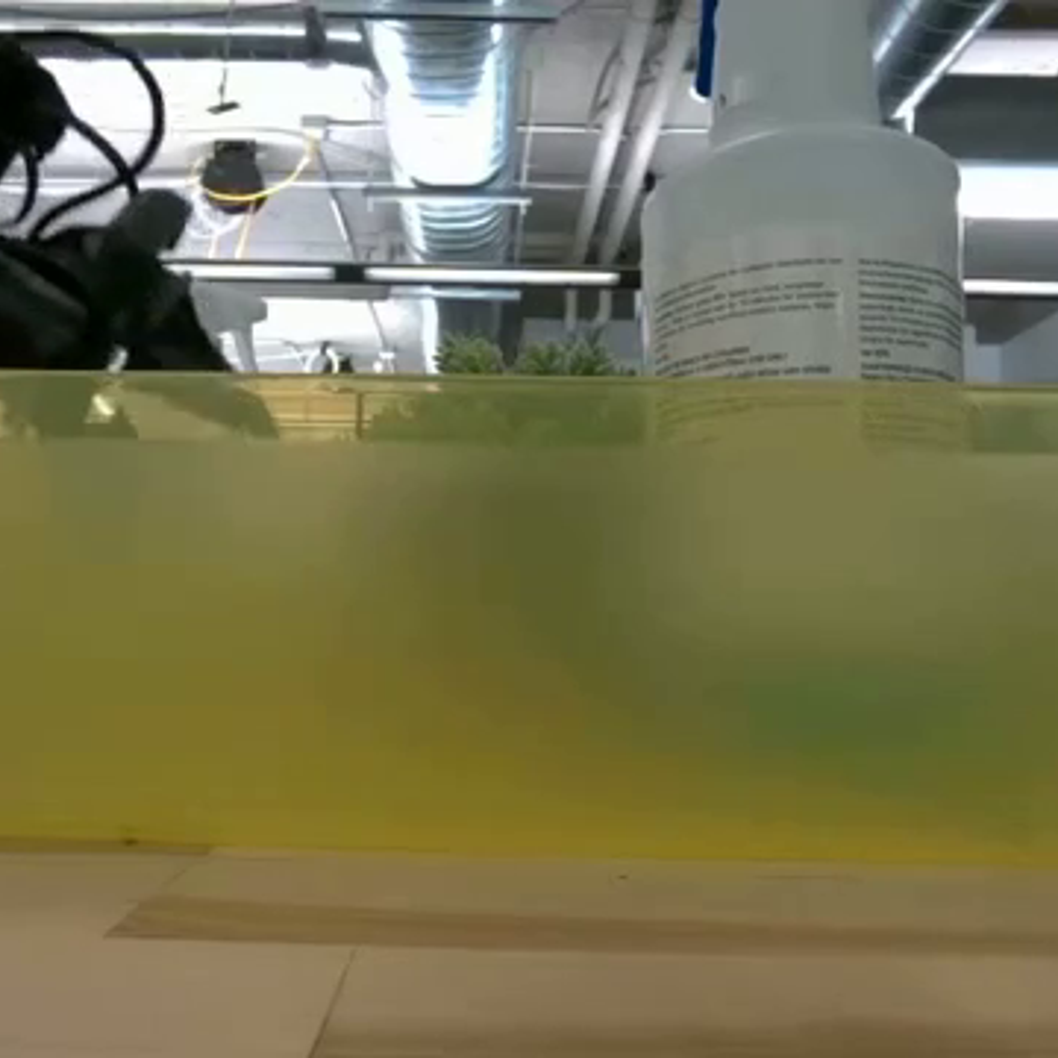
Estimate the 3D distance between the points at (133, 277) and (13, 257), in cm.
9.3
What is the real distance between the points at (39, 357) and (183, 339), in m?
0.059
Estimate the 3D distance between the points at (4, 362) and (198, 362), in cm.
7.8
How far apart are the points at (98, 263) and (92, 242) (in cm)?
0.8
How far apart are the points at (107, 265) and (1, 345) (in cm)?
7.3
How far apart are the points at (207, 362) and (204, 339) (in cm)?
1.1
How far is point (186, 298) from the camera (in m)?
0.423
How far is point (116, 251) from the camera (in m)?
0.356
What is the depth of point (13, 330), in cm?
39.8
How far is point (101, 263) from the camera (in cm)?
36.0
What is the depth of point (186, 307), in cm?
42.4
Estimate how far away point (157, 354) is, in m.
0.397
